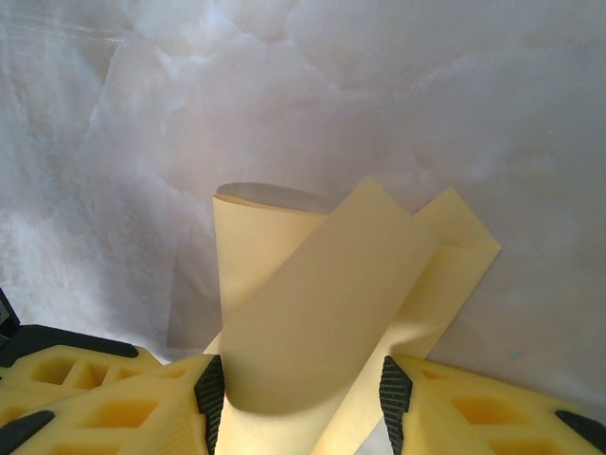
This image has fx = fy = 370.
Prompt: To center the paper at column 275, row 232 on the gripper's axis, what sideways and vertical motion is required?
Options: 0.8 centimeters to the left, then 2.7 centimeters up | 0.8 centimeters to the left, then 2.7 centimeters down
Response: 0.8 centimeters to the left, then 2.7 centimeters up

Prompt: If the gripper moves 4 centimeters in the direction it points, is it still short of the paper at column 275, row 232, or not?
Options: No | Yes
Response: No

